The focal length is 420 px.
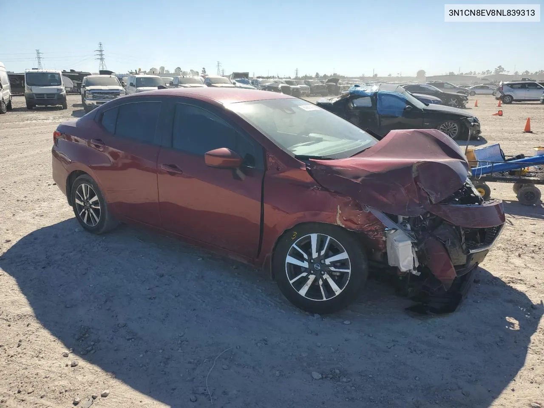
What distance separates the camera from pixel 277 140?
378 centimetres

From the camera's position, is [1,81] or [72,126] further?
[1,81]

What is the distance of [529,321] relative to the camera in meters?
3.50

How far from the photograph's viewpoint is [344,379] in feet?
9.43

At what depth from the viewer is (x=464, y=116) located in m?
11.9

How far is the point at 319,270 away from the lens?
11.3 ft

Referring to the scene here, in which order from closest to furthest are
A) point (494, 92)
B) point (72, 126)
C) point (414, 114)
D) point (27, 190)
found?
point (72, 126), point (27, 190), point (414, 114), point (494, 92)

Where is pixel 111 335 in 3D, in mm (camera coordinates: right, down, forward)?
(-1275, 1039, 3355)

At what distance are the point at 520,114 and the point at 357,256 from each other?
22624 mm

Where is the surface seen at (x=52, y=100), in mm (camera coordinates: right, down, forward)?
(-11414, -5370, 21969)

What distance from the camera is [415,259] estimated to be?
325 centimetres

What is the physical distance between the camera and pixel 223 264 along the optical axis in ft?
14.8

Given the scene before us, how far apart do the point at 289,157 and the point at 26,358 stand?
8.26 feet

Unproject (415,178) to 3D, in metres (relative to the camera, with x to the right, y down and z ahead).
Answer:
(1.11, -0.20, 3.27)

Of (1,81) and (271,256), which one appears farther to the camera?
(1,81)

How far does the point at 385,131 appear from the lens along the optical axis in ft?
37.6

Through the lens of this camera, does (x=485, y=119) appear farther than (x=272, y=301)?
Yes

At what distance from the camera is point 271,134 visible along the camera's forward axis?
3811 mm

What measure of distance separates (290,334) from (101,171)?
2905mm

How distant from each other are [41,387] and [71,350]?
0.38 metres

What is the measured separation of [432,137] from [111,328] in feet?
11.2

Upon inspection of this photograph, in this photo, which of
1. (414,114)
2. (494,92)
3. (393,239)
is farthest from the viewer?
(494,92)

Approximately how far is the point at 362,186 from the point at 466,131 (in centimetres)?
1029
